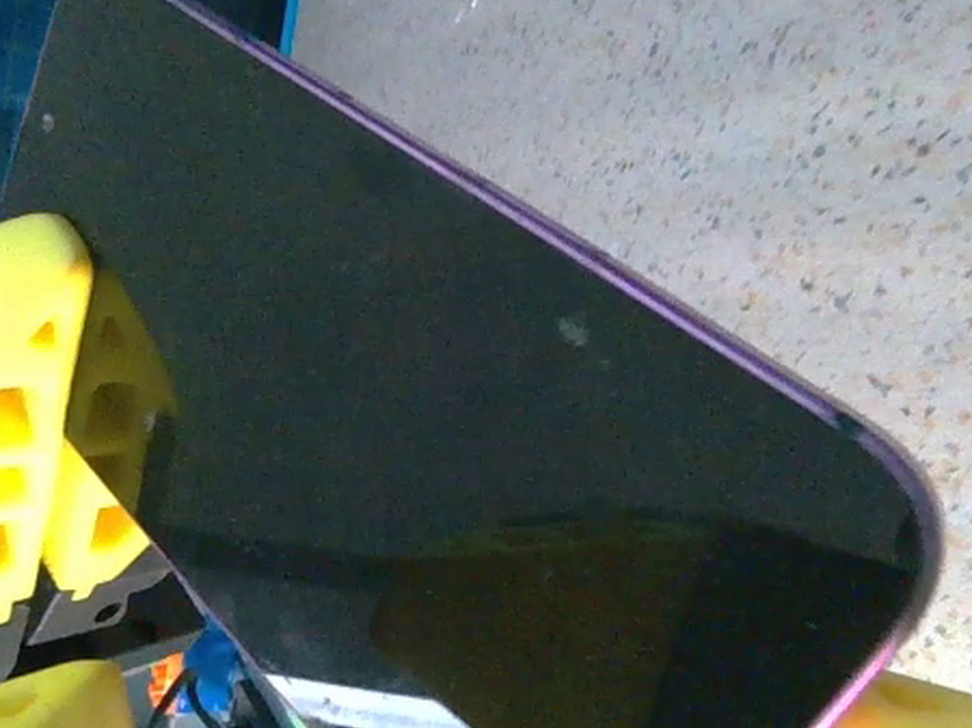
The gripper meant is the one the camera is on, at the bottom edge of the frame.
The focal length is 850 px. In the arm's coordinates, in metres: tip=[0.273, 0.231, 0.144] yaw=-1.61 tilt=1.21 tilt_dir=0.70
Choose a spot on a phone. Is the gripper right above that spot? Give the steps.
Phone: at (456, 448)
Going straight down, the gripper lands at: (449, 705)
Gap right in the image ≈ 0.013 m
Gap up in the image ≈ 0.026 m
Image right, in the arm's axes = (cos(yaw), sin(yaw)) = (cos(-1.61), sin(-1.61)) = (-0.039, -0.999)
Image up, in the arm's axes = (-sin(yaw), cos(yaw)) = (0.999, -0.039)
Move = gap right · image right + gap up · image up = 0.013 · (-0.039, -0.999) + 0.026 · (0.999, -0.039) = (0.025, -0.014) m
Target = tip + move = (0.273, 0.231) + (0.025, -0.014) = (0.298, 0.217) m
Distance to move = √(0.025² + (-0.014)²) = 0.029 m
Lined up (within 0.02 m)? 0.029 ≥ 0.02, so no
